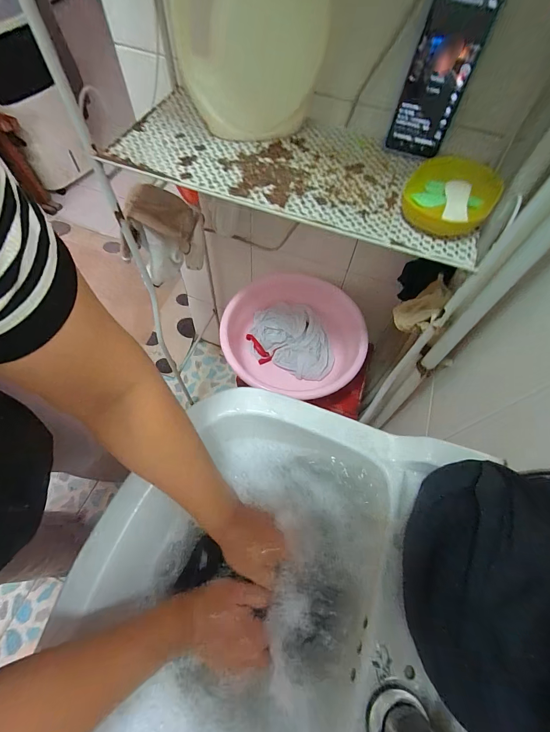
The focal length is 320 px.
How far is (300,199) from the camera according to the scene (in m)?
0.441

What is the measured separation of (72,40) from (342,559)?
1035 millimetres

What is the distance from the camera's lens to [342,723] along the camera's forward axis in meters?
0.292

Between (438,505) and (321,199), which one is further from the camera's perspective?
(321,199)

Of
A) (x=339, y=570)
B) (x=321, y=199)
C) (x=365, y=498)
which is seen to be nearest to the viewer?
(x=339, y=570)

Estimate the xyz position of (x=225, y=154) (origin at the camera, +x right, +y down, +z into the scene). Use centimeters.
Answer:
(-7.8, -33.1, 50.2)

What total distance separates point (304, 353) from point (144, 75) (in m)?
0.715

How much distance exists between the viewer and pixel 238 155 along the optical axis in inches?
19.77

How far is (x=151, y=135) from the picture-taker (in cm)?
51.6

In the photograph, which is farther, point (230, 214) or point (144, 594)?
point (230, 214)

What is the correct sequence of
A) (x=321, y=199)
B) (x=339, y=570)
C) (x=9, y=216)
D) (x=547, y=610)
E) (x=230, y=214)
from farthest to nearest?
(x=230, y=214) > (x=321, y=199) > (x=339, y=570) > (x=547, y=610) > (x=9, y=216)

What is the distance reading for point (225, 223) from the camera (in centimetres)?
79.9

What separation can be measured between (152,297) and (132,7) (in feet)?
1.685

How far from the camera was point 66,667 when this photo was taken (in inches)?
9.65

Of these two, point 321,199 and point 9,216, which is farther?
point 321,199

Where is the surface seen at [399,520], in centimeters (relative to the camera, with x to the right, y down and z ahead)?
(14.2, 17.5, 36.5)

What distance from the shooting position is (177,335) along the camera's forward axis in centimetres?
143.0

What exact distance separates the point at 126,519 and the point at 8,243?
319 millimetres

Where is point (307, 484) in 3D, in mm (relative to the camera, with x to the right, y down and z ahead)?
(41, 150, 406)

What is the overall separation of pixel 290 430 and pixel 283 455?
0.036 m

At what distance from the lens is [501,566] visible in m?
0.244

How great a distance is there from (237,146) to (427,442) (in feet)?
1.706

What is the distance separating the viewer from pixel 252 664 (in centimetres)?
33.0
